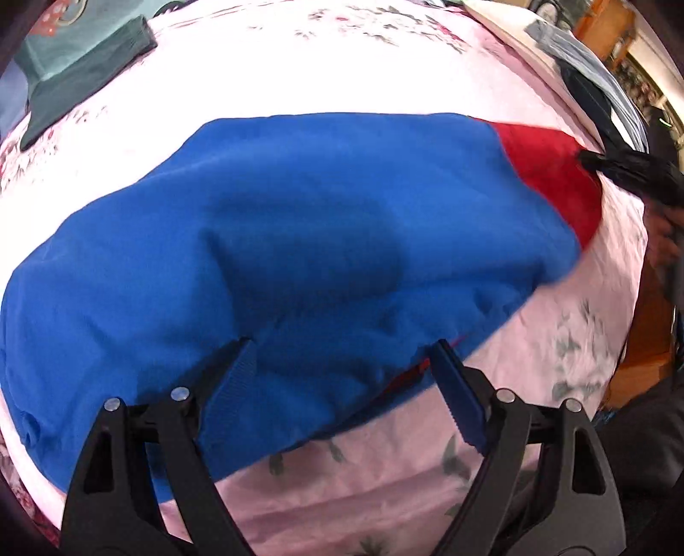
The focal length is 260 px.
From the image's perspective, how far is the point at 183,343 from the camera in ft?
0.332

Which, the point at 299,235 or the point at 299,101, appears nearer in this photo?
the point at 299,235

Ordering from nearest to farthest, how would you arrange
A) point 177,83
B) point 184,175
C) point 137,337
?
1. point 137,337
2. point 184,175
3. point 177,83

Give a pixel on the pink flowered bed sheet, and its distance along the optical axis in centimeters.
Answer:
(364, 483), 10.2 centimeters

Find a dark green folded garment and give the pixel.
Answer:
(81, 86)

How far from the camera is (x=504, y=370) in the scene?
0.424ft

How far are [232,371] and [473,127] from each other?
0.747 ft

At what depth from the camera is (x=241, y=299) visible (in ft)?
0.375

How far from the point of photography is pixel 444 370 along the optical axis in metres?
0.096

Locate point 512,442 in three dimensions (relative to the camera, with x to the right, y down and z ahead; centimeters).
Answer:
(4.6, 4.6, 4.8)

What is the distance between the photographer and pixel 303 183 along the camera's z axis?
127 millimetres

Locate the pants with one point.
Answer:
(278, 240)

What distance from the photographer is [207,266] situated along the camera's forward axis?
111 millimetres

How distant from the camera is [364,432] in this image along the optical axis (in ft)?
0.369

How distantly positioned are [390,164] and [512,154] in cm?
12.1

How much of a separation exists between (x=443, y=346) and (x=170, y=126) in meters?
0.250

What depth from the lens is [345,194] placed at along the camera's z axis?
0.425 feet

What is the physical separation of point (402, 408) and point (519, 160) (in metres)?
0.207

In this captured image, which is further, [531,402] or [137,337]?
[531,402]

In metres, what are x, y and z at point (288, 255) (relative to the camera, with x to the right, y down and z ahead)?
(-0.024, -0.007, 0.115)
